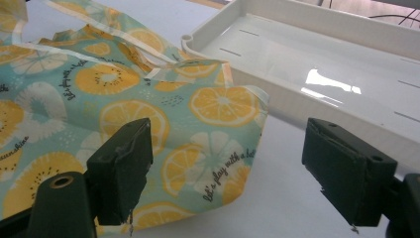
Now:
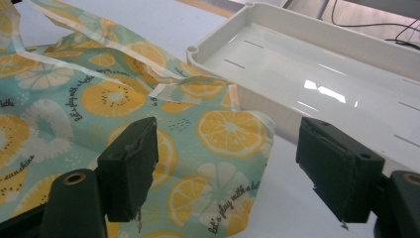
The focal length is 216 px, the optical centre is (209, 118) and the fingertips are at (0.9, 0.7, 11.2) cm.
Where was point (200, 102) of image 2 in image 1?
[194, 81]
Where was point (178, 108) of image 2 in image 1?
[171, 87]
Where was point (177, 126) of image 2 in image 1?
[170, 102]
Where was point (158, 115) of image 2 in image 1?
[151, 93]
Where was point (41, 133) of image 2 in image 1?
[35, 115]
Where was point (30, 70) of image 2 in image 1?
[25, 58]
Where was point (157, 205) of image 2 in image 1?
[150, 177]
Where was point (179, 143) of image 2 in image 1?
[172, 116]
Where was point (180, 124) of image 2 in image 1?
[173, 100]
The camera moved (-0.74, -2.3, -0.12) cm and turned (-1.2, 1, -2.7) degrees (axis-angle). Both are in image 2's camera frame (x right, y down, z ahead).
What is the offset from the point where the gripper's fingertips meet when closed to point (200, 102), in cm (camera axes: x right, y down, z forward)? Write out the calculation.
Match in image 1: (194, 81)
Lens distortion: small
With the camera's turn undone = (194, 81) rotated by (1.2, -1, 2.7) degrees = (192, 76)
Shift in y = 76 - 102 = -26 px
Pixels from centre = 76 - 118 = -42 px
Depth = (focal length * move down - pixels from centre * move ahead) / shift = (216 * (-2.3) - (-42) * (-0.12)) / (-26) = (-496.8 - 5.04) / (-26) = -501.84 / (-26) = 19.3 cm
Right of the camera = (x - centre x) * depth / focal length = (200 - 209) * 19.3 / 216 = -0.8 cm
Down from the camera = (y - centre y) * depth / focal length = (102 - 118) * 19.3 / 216 = -1.4 cm
Offset = (right, down, depth) - fingertips = (-0.8, -1.4, 19.3) - (0.9, 0.7, 11.2) = (-1.7, -2.1, 8.1) cm
Is that point where the fingertips would close? no
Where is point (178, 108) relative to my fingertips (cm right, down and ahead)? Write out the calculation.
Match in image 1: (171, 87)
Lens distortion: small
With the camera's turn undone = (171, 87) rotated by (1.2, -1, 2.7) degrees = (169, 80)
Shift in y = 80 - 108 = -28 px
Pixels from centre = 80 - 118 = -38 px
Depth = (focal length * move down - pixels from centre * move ahead) / shift = (216 * (-2.3) - (-38) * (-0.12)) / (-28) = (-496.8 - 4.56) / (-28) = -501.36 / (-28) = 17.9 cm
Right of the camera = (x - centre x) * depth / focal length = (178 - 209) * 17.9 / 216 = -2.6 cm
Down from the camera = (y - centre y) * depth / focal length = (108 - 118) * 17.9 / 216 = -0.8 cm
Offset = (right, down, depth) - fingertips = (-2.6, -0.8, 17.9) - (0.9, 0.7, 11.2) = (-3.5, -1.5, 6.7) cm
Is that point where the fingertips would close? no
